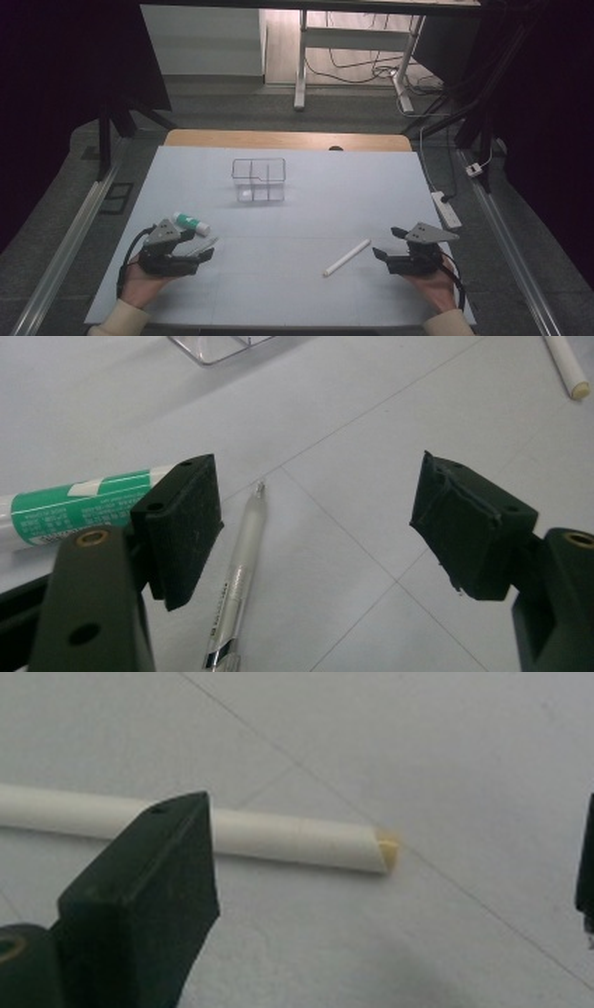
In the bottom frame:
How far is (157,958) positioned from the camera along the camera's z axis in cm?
7.8

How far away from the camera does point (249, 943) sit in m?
0.153

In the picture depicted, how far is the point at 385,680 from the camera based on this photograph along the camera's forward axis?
0.694 feet

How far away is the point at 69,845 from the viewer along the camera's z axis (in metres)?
0.173

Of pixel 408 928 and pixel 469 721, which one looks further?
pixel 469 721

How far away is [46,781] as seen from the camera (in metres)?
0.187

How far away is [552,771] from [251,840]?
10.8cm

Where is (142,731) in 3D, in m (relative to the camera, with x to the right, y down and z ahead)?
(-0.054, -0.039, 0.199)

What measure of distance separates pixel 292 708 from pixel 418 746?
49mm

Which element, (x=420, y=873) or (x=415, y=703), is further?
(x=415, y=703)

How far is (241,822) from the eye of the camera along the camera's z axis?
16.2cm

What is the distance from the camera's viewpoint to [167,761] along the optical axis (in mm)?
190

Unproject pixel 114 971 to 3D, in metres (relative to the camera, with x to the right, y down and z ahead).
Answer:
(-0.022, 0.016, 0.071)

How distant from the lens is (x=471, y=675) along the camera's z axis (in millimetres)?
213

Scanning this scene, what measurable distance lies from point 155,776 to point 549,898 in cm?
13.1

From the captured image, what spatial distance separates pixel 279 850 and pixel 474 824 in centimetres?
6.3

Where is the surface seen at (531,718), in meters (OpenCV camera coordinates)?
(0.089, -0.046, 0.198)

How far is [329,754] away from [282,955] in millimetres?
74

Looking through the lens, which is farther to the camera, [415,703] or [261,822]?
[415,703]

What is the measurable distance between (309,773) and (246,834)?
0.037 metres

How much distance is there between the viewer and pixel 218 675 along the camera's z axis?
0.706 ft
